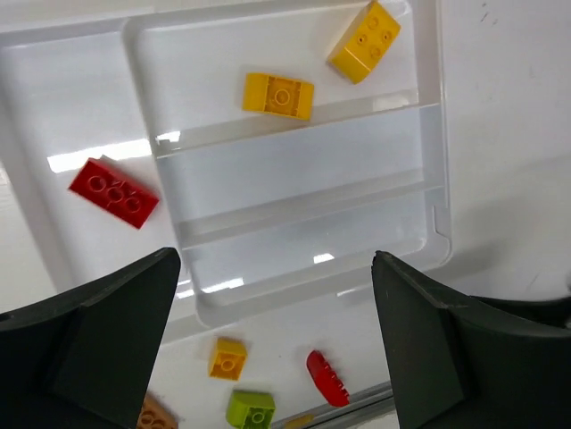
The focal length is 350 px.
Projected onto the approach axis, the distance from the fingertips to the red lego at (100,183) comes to 12.0 cm.
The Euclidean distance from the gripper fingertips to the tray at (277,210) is 20.0 cm.
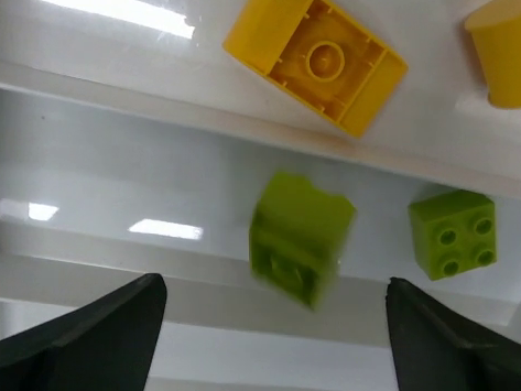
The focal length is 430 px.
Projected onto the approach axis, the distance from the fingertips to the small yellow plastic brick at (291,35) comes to 5.7 cm.
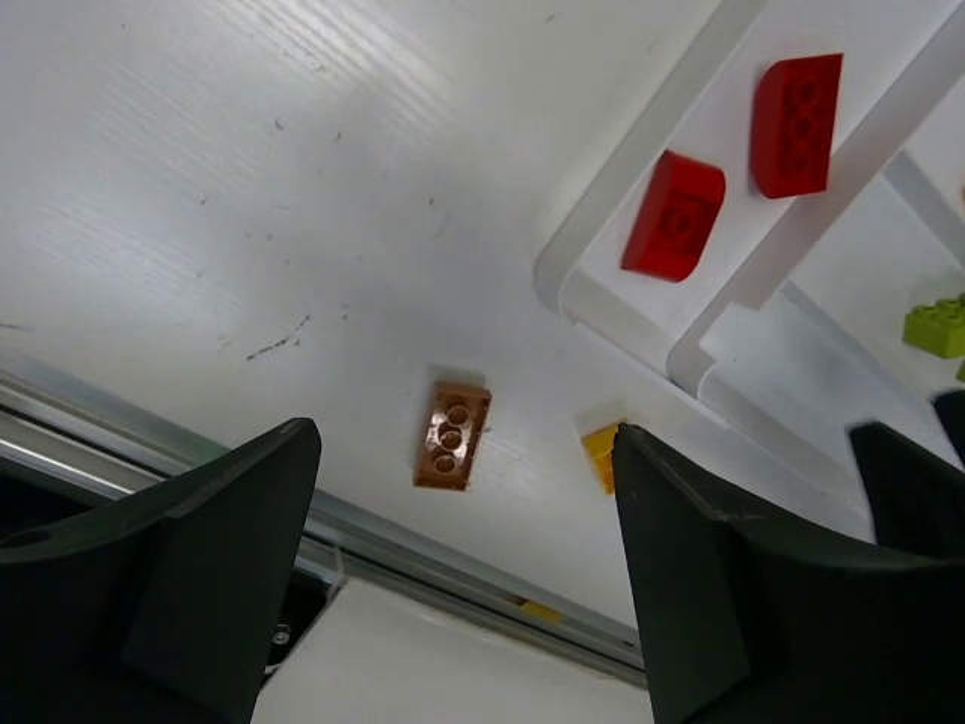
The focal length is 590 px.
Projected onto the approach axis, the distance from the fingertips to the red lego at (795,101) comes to 19.3 cm.
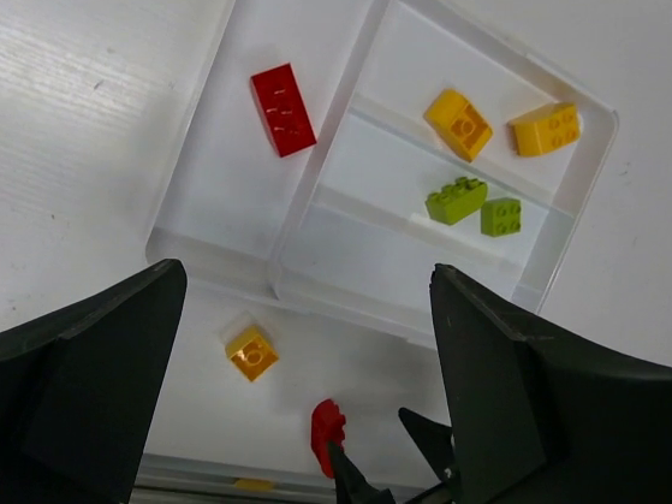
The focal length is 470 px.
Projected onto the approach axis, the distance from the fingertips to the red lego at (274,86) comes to 21.5 cm.
